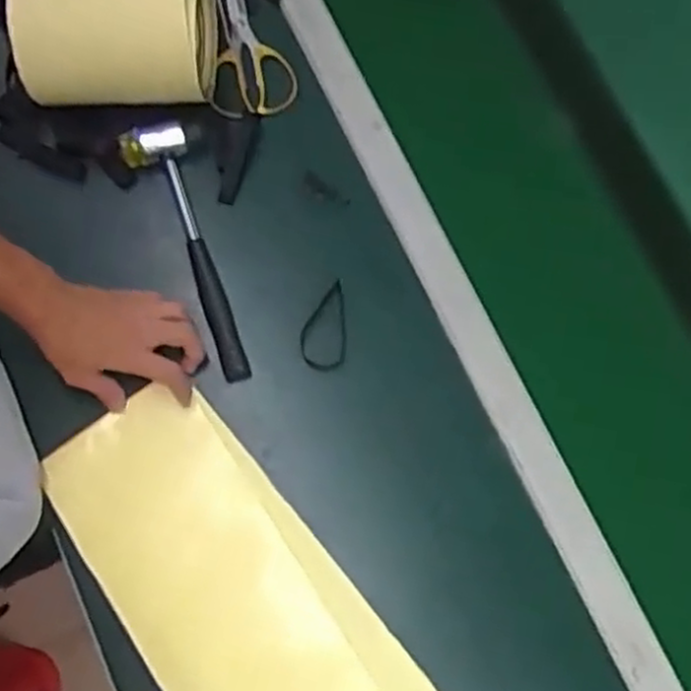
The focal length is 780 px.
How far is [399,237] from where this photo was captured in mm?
756

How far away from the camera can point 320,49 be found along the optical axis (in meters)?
0.810

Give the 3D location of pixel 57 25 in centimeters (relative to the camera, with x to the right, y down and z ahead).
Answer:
(-27.9, -31.0, 74.9)

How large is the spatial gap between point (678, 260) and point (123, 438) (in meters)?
0.542

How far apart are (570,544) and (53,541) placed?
0.452 meters

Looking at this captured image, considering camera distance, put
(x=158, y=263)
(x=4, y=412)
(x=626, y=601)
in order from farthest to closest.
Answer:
1. (x=158, y=263)
2. (x=626, y=601)
3. (x=4, y=412)

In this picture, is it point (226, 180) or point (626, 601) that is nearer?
point (626, 601)

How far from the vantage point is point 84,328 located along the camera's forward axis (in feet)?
2.111

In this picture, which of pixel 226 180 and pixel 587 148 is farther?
pixel 587 148

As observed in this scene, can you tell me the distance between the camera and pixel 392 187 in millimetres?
768

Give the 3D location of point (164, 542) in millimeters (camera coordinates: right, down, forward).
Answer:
(-166, 180, 703)

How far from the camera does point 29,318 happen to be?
619 mm

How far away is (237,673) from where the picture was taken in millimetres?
681

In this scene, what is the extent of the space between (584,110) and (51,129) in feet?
1.841

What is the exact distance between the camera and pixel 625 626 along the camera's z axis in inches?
26.92

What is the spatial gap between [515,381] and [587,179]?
0.846ft

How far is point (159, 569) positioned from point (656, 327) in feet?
1.773

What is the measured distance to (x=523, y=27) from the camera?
2.883 feet

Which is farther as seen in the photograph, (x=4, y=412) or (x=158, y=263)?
(x=158, y=263)

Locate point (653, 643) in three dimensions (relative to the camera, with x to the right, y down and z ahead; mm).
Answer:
(267, 259, 686)

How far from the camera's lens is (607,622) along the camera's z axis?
682 millimetres

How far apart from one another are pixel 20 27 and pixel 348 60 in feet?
1.062

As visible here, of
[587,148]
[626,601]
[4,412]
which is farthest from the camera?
[587,148]
